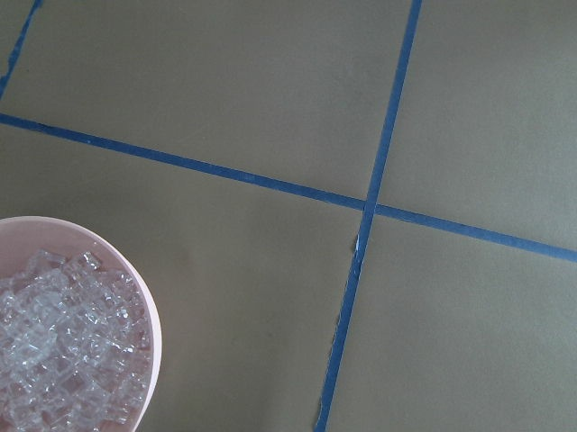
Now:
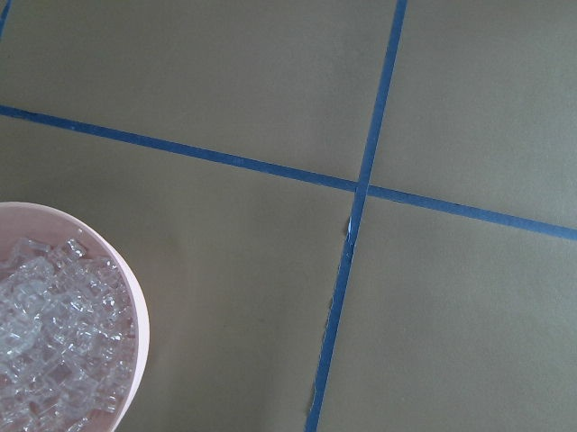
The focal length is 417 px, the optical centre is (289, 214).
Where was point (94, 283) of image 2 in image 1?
[108, 296]
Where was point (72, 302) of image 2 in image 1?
[87, 314]
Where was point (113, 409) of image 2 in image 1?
[124, 421]
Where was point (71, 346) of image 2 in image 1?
[85, 357]
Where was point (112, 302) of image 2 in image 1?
[125, 315]
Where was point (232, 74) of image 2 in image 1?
[245, 92]
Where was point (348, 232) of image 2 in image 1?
[356, 250]
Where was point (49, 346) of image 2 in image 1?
[63, 356]
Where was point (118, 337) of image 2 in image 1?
[131, 349]
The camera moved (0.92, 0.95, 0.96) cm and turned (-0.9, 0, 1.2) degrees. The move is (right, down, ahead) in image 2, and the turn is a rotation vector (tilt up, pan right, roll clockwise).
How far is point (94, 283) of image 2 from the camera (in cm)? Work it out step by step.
Same point in image 1: (108, 296)
Lens distortion: small
Corrected for the turn = (108, 296) rotated by (0.9, 0, -1.2) degrees = (110, 293)
Parallax in x = 110 - 94 = 16 px
Pixels from centre = 110 - 289 = -179 px
Depth = (focal length * move right - pixels from centre * move ahead) / parallax = (417 * 0.92 - (-179) * 0.96) / 16 = (383.64 - (-171.84)) / 16 = 555.48 / 16 = 34.7 cm
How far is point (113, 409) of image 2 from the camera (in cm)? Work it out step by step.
Same point in image 1: (124, 421)
Lens distortion: small
Corrected for the turn = (124, 421) rotated by (0.9, 0, -1.2) degrees = (130, 416)
Parallax in x = 130 - 113 = 17 px
Pixels from centre = 130 - 289 = -159 px
Depth = (focal length * move right - pixels from centre * move ahead) / parallax = (417 * 0.92 - (-159) * 0.96) / 17 = (383.64 - (-152.64)) / 17 = 536.28 / 17 = 31.5 cm
